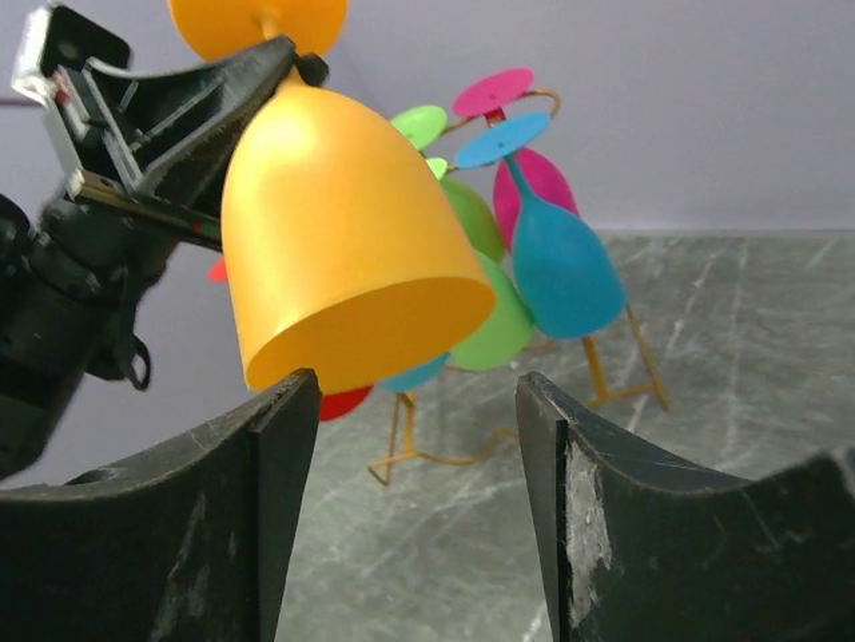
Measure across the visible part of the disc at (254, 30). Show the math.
True span ~ 6.9 cm
Edges: (178, 30), (341, 30)
Span in pixels = 341 - 178 = 163 px
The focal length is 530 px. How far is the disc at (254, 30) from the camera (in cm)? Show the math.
Distance from the camera = focal length * true span / span in pixels = 530 * 6.9 / 163 = 22.4 cm
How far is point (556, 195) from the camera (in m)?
0.490
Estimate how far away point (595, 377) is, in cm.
56.7
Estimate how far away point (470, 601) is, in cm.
49.6
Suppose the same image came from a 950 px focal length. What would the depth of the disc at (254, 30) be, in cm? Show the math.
Distance from the camera = focal length * true span / span in pixels = 950 * 6.9 / 163 = 40.2 cm
